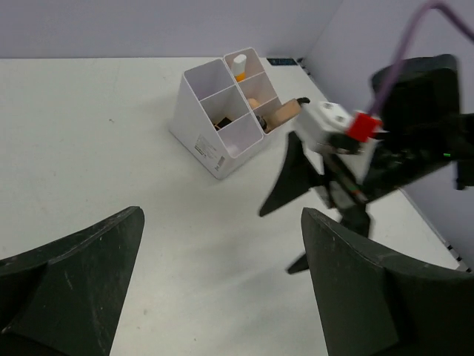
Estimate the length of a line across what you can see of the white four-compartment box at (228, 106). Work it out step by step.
Actual size ≈ 21.9 cm
Edge pixels: (181, 142), (268, 77)
Size in the image = sqrt((268 - 181)^2 + (142 - 77)^2) = 109 px
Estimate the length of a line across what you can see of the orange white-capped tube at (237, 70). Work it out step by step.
Actual size ≈ 4.4 cm
Edge pixels: (237, 81), (239, 55)
Size in the image = sqrt((239 - 237)^2 + (81 - 55)^2) = 26 px
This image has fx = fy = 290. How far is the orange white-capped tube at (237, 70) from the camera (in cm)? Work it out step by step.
Distance = focal length * actual size / size in the image = 290 * 4.4 / 26 = 49.1 cm
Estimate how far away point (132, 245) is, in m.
0.137
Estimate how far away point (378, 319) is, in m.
0.072
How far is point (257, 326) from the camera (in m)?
0.416
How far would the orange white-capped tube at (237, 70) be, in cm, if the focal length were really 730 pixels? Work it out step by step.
Distance = focal length * actual size / size in the image = 730 * 4.4 / 26 = 123.5 cm
